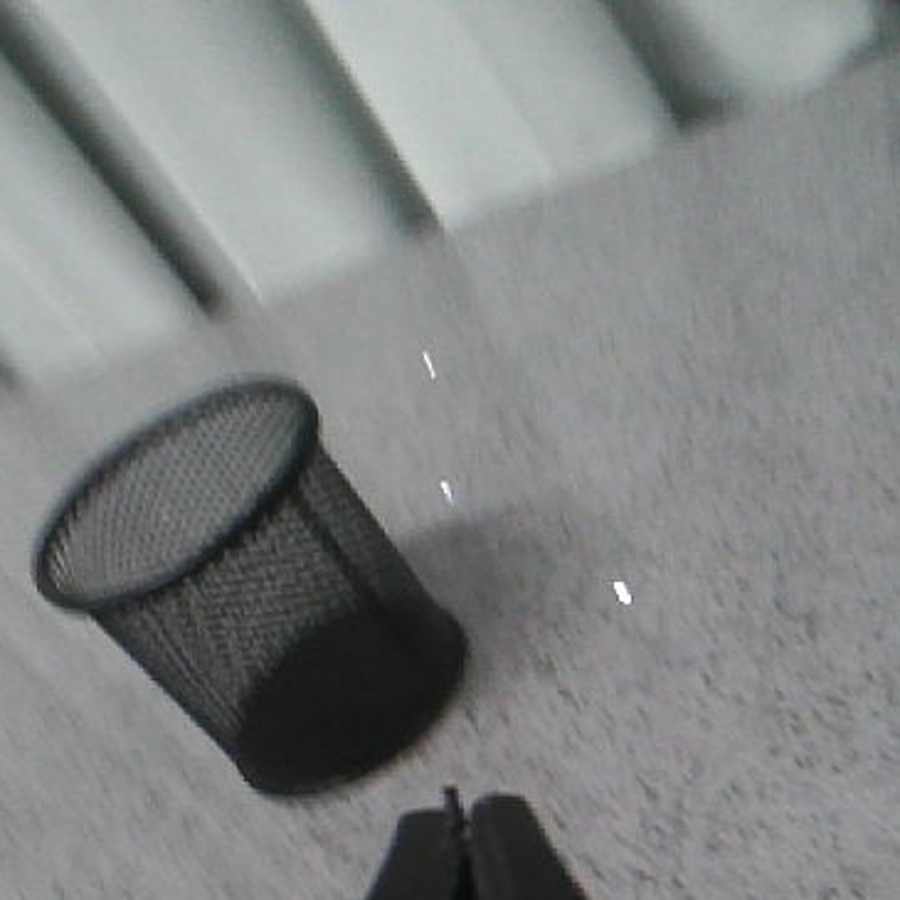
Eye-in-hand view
Question: Before I go further, how long is the bucket at x=250, y=595, in mm? Roughly is fine. Tell me briefly.
Answer: Roughly 122 millimetres at its longest.

Question: Guess how far the bucket at x=250, y=595 is from the lens. I need it in mm. Roughly is fine. Tell me briefly.
Answer: 309 millimetres.

Question: What does the bucket at x=250, y=595 measure across, in mm? Roughly is fine. Tell me briefly.
Answer: I'd say 74 millimetres.

